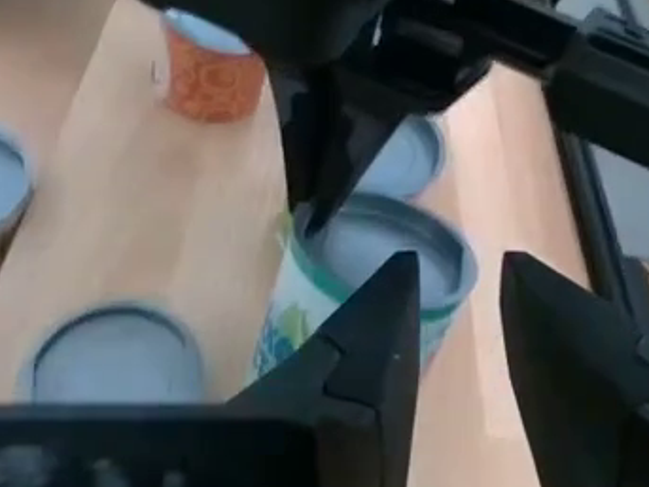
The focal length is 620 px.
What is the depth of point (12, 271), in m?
0.269
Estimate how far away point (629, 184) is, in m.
1.952
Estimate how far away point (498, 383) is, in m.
0.376
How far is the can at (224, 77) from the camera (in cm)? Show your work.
True span ≈ 5.1 cm
Edges: (168, 58), (259, 90)
Span in the image = sqrt((259 - 168)^2 + (90 - 58)^2) = 96 px
Distance from the camera = focal length * true span / span in the image = 620 * 5.1 / 96 = 32.9 cm
